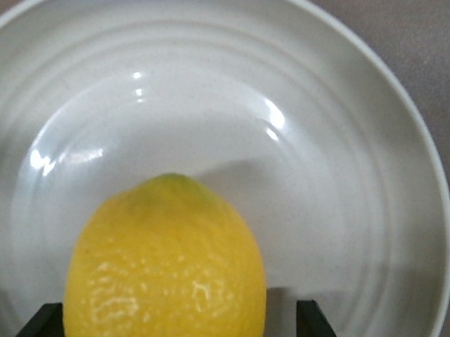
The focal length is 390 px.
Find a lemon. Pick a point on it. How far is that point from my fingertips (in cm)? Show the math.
Where the fingertips would meet: at (181, 307), depth ≈ 16.4 cm
Lemon: at (166, 304), depth ≈ 9.8 cm
Ahead = object depth − fingertip depth = 9.8 − 16.4 = -6.6 cm
Right of the fingertips ≈ 0.0 cm
Down from the fingertips ≈ -2.5 cm
Total distance = √(ahead² + right² + down²) = √((-6.6)² + 0.0² + (-2.5)²) = 7.1 cm
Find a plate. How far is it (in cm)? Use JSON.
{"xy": [127, 75], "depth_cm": 14.7}
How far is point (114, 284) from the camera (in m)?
0.100
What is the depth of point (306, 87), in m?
0.140
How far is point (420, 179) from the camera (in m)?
0.131
